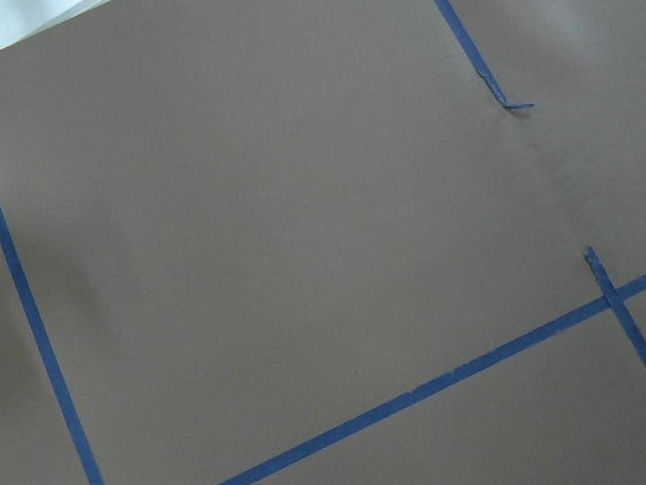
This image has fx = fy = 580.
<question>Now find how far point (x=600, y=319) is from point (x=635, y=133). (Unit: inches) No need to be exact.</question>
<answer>6 in</answer>
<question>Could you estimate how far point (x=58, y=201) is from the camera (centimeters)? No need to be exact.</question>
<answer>45 cm</answer>
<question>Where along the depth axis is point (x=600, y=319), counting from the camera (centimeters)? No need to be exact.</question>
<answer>43 cm</answer>
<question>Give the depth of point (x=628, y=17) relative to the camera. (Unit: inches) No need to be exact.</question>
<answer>19 in</answer>
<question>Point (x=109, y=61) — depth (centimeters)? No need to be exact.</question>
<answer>47 cm</answer>
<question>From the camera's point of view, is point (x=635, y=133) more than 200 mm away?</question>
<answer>Yes</answer>
